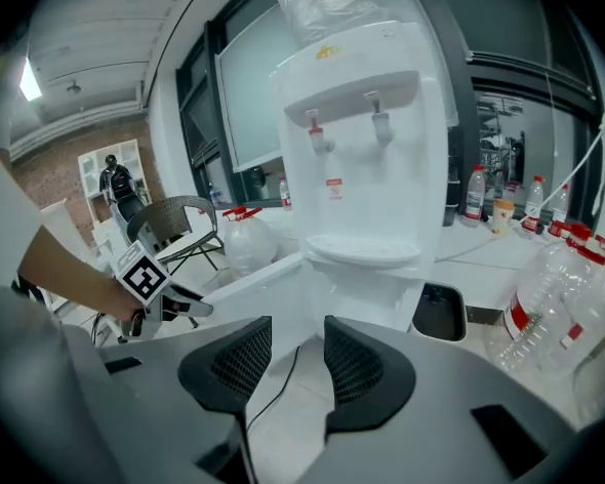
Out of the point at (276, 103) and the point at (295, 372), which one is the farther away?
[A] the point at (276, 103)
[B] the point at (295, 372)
[B]
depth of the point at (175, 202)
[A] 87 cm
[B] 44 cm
[A]
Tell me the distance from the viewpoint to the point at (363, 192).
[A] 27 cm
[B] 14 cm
[A]
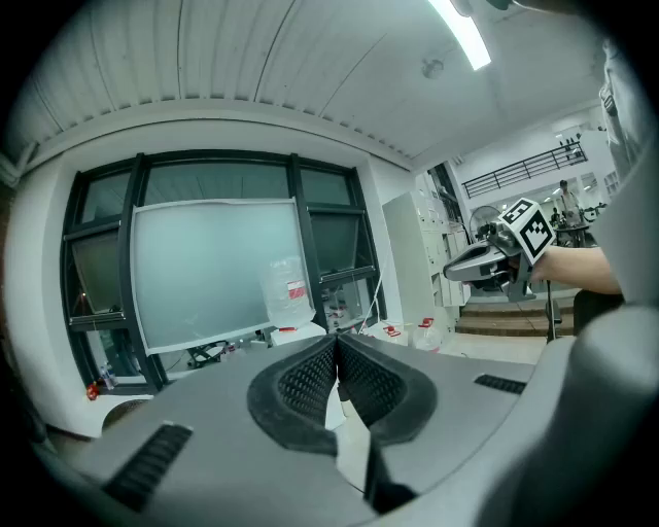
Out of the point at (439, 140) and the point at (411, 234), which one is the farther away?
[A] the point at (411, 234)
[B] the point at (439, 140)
[B]
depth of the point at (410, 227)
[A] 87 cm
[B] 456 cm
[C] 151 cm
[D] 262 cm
[C]
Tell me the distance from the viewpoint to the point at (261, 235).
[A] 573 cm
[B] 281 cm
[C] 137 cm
[C]
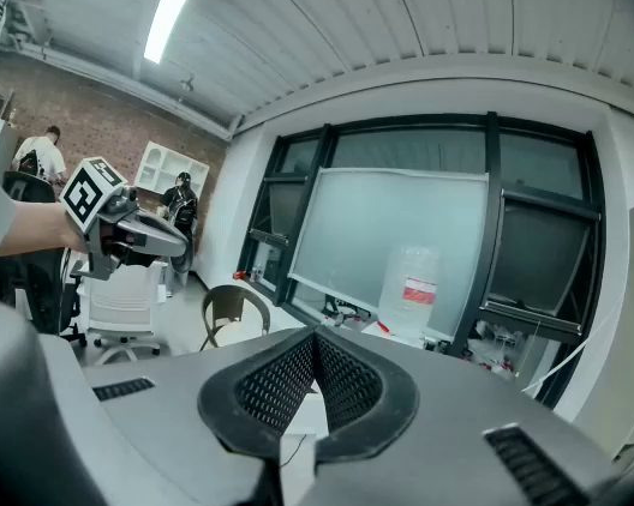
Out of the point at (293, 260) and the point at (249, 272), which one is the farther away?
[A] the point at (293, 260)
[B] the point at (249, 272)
[B]
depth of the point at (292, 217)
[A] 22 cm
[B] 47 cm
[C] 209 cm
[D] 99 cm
[C]
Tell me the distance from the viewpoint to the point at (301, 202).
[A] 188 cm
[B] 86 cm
[A]
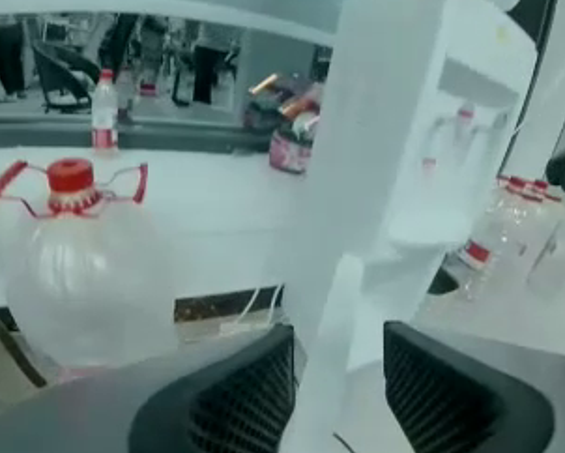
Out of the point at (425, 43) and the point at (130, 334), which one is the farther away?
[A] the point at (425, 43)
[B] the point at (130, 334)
[B]
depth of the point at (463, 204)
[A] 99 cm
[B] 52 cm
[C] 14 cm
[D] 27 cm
[B]
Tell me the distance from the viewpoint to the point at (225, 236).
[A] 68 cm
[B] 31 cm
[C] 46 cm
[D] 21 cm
[A]
